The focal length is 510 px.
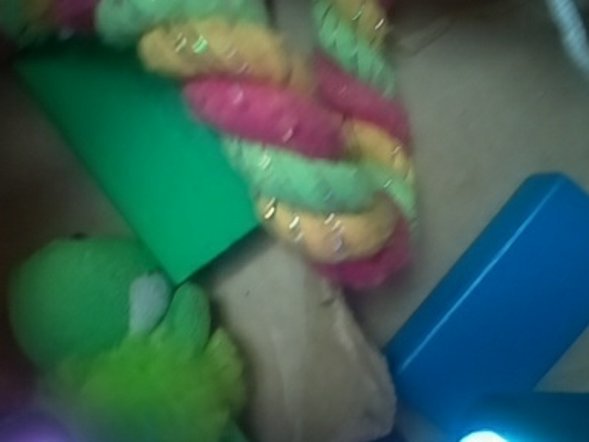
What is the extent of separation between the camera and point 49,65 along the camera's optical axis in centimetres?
10.8

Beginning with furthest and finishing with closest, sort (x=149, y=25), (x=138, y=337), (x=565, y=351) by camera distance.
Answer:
1. (x=565, y=351)
2. (x=138, y=337)
3. (x=149, y=25)

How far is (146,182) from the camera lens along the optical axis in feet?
0.359

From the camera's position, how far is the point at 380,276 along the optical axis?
0.092 m

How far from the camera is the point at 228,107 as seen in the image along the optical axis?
71mm

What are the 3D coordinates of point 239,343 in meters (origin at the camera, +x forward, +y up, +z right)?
(0.124, -0.030, -0.013)

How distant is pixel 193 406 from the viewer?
95 mm

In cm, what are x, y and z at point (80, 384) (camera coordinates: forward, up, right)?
(9.4, -3.2, -4.2)

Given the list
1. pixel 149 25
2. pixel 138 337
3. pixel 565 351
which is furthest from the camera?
pixel 565 351

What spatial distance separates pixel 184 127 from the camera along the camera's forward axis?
0.108m

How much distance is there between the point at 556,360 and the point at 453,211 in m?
0.043

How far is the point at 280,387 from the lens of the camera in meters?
0.121

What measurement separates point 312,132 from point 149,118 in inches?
1.95

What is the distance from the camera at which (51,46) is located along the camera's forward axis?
0.108 metres

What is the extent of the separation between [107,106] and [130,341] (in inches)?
2.01

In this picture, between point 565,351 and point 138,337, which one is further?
point 565,351

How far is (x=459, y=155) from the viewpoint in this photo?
0.131 meters

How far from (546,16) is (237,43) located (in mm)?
94

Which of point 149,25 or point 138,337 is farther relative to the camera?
point 138,337

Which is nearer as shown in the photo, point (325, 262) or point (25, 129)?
point (325, 262)

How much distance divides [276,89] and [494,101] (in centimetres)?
7.9

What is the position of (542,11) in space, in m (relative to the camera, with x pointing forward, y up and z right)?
(0.128, 0.051, 0.061)
